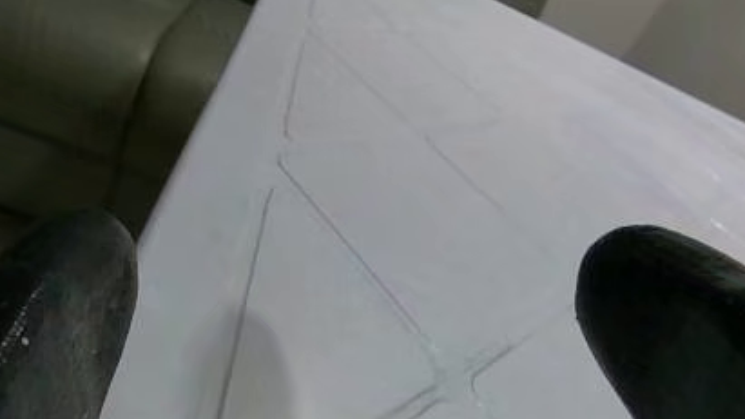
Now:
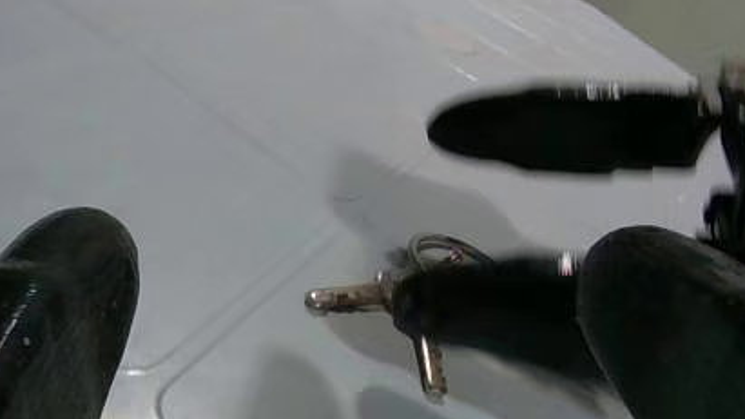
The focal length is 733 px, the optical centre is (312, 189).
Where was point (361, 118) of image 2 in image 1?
out of view
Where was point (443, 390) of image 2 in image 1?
out of view
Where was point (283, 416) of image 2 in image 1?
out of view
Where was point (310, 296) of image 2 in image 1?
out of view
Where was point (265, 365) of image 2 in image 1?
out of view
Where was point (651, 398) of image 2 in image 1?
on the gripper
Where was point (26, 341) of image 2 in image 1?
on the gripper
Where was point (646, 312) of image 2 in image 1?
on the gripper
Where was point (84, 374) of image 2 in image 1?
on the gripper
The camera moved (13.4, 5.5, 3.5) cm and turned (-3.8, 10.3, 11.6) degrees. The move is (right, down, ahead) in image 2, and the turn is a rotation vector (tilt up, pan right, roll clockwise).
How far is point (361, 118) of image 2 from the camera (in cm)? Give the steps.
Match in image 1: out of view, so can't triangulate
Depth: about 32.0 cm
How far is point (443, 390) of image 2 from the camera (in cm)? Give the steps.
Match in image 1: out of view, so can't triangulate
Depth: about 18.1 cm
